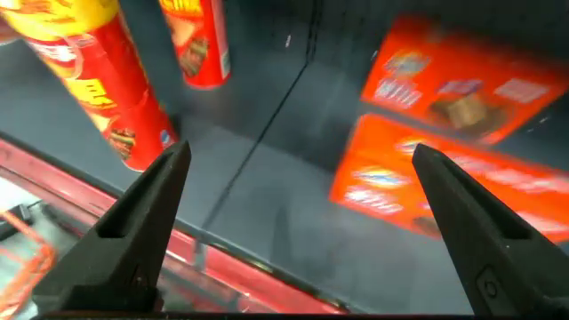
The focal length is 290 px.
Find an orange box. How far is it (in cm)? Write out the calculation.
Pixel: (468, 84)
Endpoints: (378, 55), (541, 109)
Size in pixels = sqrt((541 - 378)**2 + (109 - 55)**2) = 172 px
Real size ~ 19.6 cm
Depth = focal length * real size / size in pixels = 290 * 19.6 / 172 = 33.0 cm
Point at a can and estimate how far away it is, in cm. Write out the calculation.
Pixel: (194, 16)
Endpoints: (174, 46), (225, 39)
Size in pixels = sqrt((225 - 174)**2 + (46 - 39)**2) = 51 px
Real size ~ 6.1 cm
Depth = focal length * real size / size in pixels = 290 * 6.1 / 51 = 34.7 cm
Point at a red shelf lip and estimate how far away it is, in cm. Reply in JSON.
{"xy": [64, 190], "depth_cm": 34.0}
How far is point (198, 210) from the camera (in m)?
0.31
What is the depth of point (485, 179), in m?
0.23
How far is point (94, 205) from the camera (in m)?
0.33
